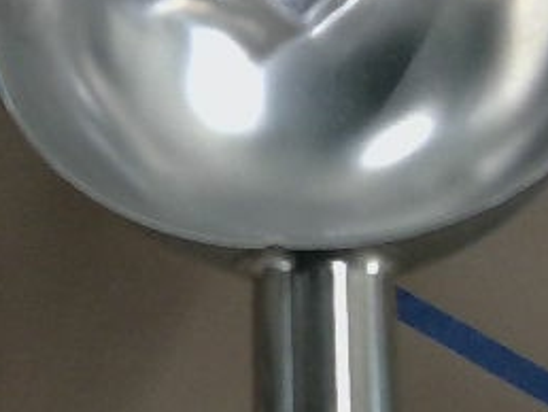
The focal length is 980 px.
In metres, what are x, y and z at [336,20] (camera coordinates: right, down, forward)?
(0.009, -0.026, 0.135)

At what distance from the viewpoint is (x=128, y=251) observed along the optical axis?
1.105 ft

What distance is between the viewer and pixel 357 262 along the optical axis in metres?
0.127

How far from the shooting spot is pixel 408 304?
327 millimetres

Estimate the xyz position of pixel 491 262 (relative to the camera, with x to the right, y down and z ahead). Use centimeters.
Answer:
(7.0, 1.8, 32.3)

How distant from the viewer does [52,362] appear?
34.1 centimetres

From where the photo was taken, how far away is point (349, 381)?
0.117 meters

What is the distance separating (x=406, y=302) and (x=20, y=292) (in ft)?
0.434

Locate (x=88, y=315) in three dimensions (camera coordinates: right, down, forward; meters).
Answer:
(-0.064, 0.037, 0.339)

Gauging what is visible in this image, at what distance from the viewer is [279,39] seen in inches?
5.30

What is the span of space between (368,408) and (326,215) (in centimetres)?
2.8

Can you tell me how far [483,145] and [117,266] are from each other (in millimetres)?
217

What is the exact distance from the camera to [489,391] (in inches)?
12.77

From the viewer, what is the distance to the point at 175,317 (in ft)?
1.101

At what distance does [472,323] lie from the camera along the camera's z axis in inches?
12.77

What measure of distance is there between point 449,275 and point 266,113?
0.668ft

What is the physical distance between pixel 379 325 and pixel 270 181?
24 mm
